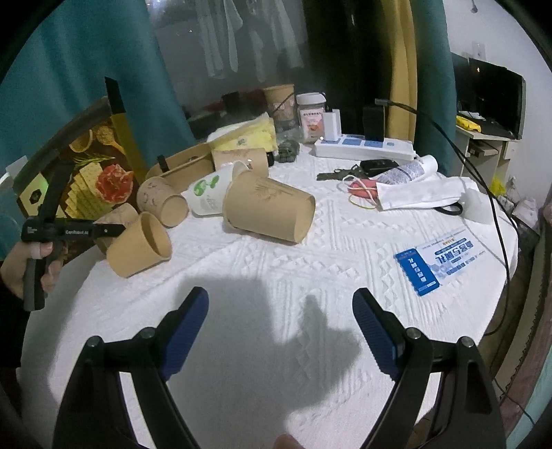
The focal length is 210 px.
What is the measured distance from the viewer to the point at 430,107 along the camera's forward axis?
53.1 centimetres

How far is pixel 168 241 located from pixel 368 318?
27.1cm

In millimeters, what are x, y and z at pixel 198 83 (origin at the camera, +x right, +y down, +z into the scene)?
(-341, -623, 687)

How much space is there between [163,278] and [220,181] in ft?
0.468

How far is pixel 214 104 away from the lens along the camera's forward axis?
77.0 cm

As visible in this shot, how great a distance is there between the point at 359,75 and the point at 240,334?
949 millimetres

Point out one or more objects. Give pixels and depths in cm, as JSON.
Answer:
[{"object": "blue-and-white leaflet", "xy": [438, 259], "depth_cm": 17.3}, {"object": "white paper bag", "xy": [420, 197], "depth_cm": 22.9}, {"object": "power strip", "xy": [365, 147], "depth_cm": 33.1}]

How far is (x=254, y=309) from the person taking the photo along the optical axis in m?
0.182

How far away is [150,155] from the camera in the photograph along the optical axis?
0.403 meters

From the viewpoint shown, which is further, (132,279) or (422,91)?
(422,91)

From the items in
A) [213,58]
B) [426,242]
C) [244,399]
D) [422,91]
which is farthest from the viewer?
[213,58]

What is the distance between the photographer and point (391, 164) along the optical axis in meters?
0.295

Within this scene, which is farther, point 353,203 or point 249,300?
point 353,203

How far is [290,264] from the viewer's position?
214 mm

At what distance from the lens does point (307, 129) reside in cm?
41.9

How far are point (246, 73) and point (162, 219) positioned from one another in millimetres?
832

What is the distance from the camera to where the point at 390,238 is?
210 millimetres

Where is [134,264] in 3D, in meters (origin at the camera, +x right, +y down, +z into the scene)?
(-0.186, 0.042, 0.223)
